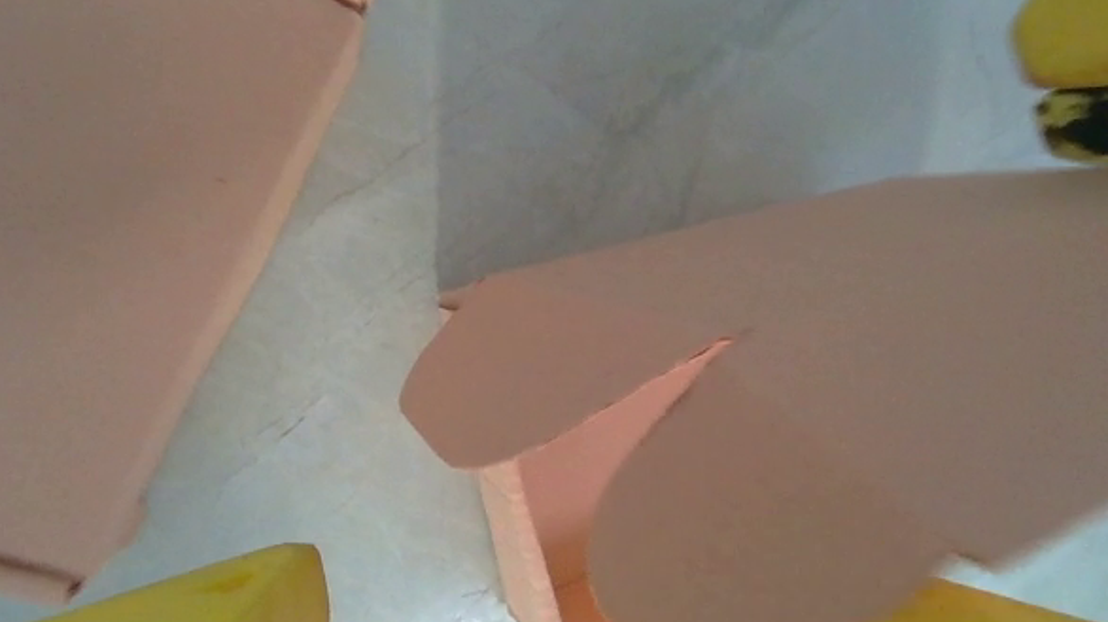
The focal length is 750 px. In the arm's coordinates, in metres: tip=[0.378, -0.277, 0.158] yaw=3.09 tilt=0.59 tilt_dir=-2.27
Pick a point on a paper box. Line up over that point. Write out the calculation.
Paper box: at (150, 51)
Spot straight below the gripper: (371, 429)
Offset right in the image ~ -0.054 m
Offset up in the image ~ 0.091 m
Image right, in the arm's axes = (cos(yaw), sin(yaw)) = (cos(3.09), sin(3.09)) = (-0.999, 0.052)
Image up, in the arm's axes = (-sin(yaw), cos(yaw)) = (-0.052, -0.999)
Move = offset right * image right + offset up * image up = -0.054 * (-0.999, 0.052) + 0.091 * (-0.052, -0.999) = (0.049, -0.094) m
Target = tip + move = (0.378, -0.277) + (0.049, -0.094) = (0.427, -0.371) m
Distance to move = sqrt(0.049**2 + (-0.094)**2) = 0.106 m
Lined up before the move (within 0.02 m)? 0.106 >= 0.02, so no
